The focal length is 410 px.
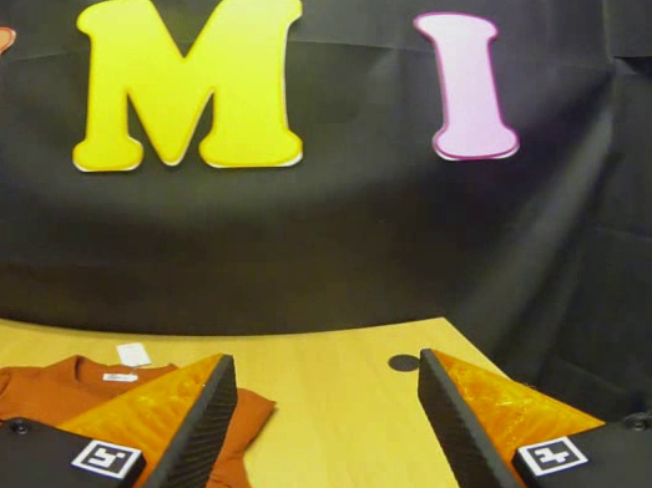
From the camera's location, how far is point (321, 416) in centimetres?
48.7

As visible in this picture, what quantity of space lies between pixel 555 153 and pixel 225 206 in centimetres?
63.5

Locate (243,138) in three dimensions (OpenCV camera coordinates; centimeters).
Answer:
(-12.5, -17.8, 56.9)

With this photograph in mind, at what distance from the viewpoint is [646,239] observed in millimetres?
628

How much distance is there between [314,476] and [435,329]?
428 millimetres

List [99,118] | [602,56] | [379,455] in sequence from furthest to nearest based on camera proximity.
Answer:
[602,56] → [99,118] → [379,455]

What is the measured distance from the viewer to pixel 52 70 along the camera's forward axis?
0.48 m

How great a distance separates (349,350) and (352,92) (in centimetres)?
48.5

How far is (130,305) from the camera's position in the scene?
64.9cm

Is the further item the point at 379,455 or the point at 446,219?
the point at 446,219

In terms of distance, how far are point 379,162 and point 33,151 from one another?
1.912 feet

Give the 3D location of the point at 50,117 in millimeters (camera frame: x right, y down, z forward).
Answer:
(-452, -211, 500)

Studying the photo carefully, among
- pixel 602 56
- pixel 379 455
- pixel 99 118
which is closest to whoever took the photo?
pixel 379 455

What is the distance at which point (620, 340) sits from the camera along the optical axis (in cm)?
67.9

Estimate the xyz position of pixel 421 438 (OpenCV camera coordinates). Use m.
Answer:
(0.116, 0.283, 0.435)

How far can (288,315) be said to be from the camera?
70.8 centimetres

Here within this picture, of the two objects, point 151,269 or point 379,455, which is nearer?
point 379,455

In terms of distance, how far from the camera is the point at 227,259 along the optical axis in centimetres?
63.7

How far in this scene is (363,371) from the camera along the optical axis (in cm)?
59.7

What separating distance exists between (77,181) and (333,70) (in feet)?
1.51

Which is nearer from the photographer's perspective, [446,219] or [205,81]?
[205,81]

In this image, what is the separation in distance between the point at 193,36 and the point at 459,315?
773 mm

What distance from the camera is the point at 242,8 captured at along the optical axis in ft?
1.67
